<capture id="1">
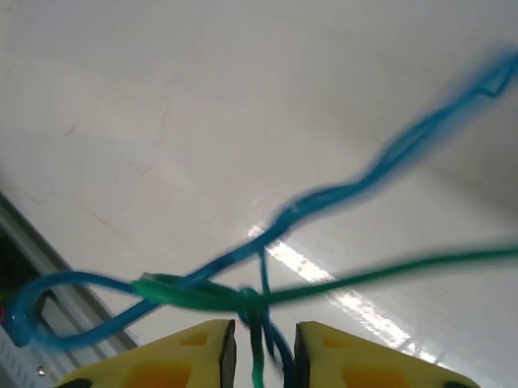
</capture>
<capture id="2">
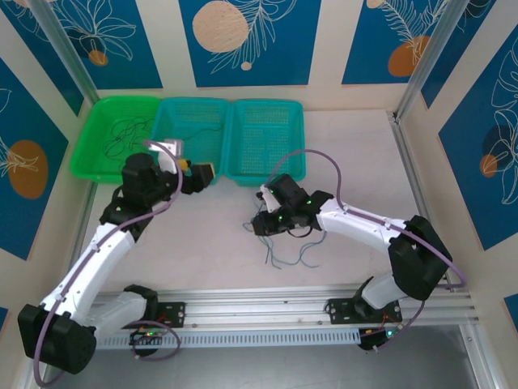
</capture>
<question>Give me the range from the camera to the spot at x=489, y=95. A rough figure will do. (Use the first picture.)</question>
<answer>15 cm</answer>
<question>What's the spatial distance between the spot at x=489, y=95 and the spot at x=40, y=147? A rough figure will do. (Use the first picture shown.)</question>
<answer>31 cm</answer>
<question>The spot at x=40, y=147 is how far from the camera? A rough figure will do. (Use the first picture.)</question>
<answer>31 cm</answer>
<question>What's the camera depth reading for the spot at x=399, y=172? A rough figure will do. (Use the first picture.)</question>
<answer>16 cm</answer>
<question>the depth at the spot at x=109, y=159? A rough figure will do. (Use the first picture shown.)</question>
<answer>27 cm</answer>
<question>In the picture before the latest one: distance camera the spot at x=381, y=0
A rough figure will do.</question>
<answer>17 cm</answer>
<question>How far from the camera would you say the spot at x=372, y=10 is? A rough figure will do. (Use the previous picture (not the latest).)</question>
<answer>17 cm</answer>
